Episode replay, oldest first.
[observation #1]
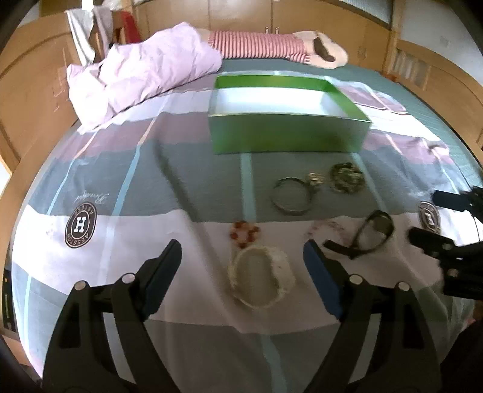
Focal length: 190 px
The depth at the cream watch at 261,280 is 18cm.
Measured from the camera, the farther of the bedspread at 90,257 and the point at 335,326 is the bedspread at 90,257.
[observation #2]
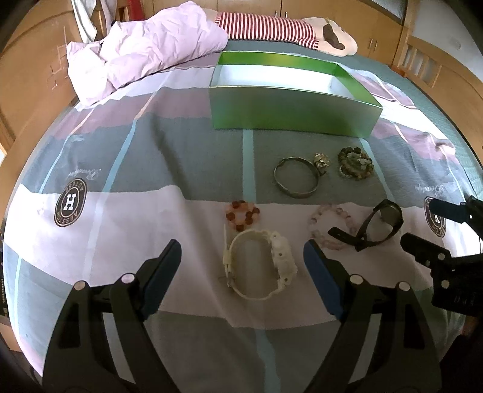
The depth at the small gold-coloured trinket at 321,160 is 22cm.
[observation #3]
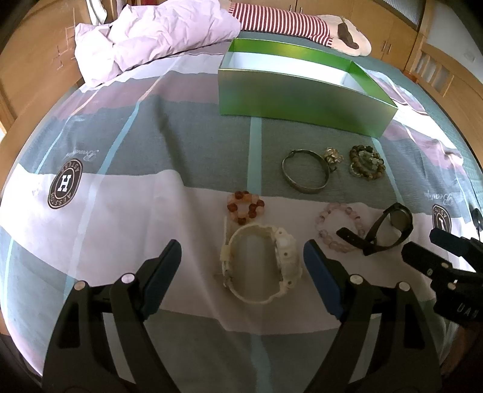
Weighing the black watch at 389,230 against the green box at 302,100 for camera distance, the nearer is the black watch.
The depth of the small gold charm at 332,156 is 20cm.
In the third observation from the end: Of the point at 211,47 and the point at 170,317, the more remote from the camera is the point at 211,47.
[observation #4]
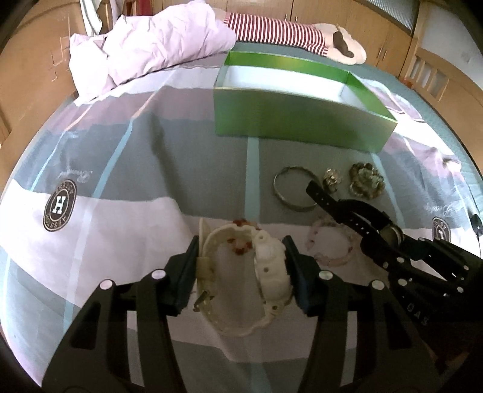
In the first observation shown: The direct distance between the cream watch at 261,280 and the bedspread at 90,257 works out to 23cm.
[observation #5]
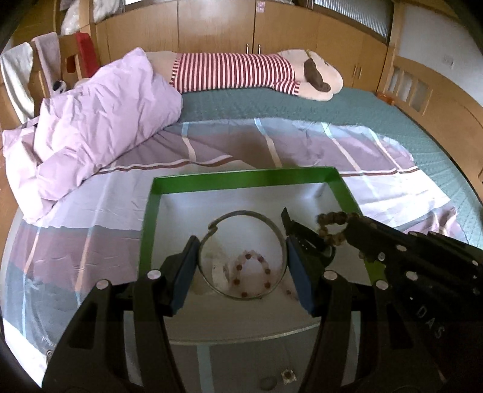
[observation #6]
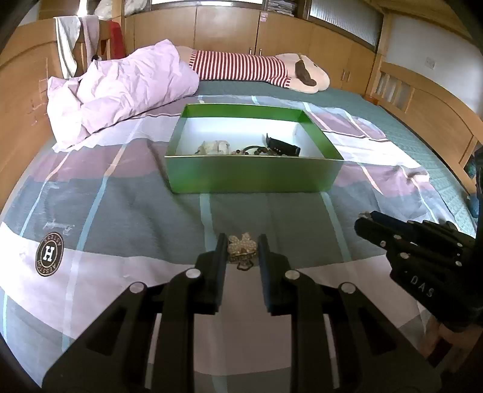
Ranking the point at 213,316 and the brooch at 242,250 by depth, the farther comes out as the point at 213,316.
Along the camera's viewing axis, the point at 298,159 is 25cm out.
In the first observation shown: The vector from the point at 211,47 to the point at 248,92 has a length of 35cm.
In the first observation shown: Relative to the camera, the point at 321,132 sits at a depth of 26cm.
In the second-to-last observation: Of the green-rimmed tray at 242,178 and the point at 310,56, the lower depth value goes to the green-rimmed tray at 242,178.
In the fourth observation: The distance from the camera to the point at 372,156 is 25cm.
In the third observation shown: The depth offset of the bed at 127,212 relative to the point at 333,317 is 4cm.
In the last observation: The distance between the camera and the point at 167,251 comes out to 21cm.
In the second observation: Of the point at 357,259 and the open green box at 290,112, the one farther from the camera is the open green box at 290,112.
